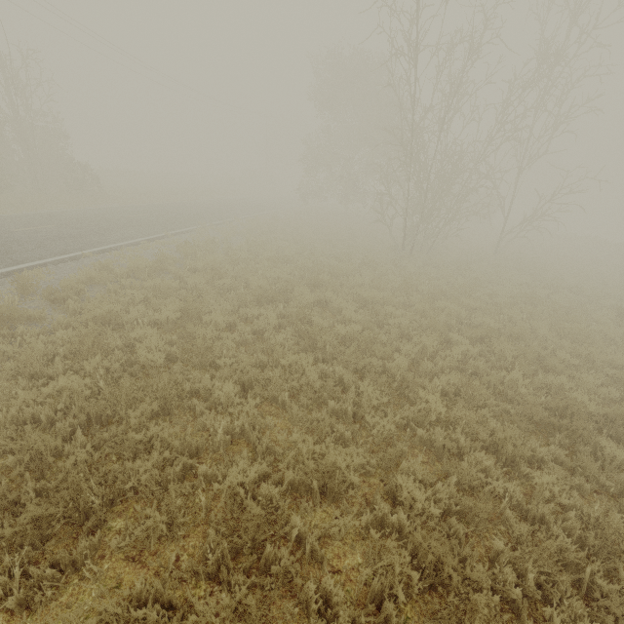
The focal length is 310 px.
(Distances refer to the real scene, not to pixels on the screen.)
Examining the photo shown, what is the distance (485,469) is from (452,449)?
48 cm

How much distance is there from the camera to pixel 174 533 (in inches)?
135

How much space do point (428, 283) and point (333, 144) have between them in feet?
80.4

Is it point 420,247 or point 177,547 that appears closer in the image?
point 177,547

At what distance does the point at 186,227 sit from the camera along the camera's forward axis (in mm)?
17312

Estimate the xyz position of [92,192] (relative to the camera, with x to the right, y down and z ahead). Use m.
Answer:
(-16.63, -9.03, 23.59)

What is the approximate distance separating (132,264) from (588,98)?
2308 centimetres

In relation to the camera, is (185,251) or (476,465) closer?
(476,465)

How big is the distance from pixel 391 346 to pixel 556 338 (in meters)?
5.82

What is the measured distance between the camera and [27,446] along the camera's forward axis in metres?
3.74

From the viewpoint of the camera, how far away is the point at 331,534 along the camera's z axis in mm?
3580

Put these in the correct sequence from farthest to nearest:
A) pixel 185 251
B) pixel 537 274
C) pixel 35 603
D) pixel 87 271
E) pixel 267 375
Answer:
pixel 537 274
pixel 185 251
pixel 87 271
pixel 267 375
pixel 35 603

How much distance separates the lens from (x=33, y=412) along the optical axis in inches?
178

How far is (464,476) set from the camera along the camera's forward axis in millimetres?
4438

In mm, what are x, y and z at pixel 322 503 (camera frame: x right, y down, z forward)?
(133, 2490, 4055)

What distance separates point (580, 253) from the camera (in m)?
26.6

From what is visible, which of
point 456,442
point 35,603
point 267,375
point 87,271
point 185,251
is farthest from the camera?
point 185,251

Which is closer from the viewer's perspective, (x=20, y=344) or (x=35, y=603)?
(x=35, y=603)

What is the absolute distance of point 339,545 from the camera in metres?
3.62

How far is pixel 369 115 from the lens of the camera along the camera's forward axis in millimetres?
27156

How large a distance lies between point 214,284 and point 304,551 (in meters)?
7.78
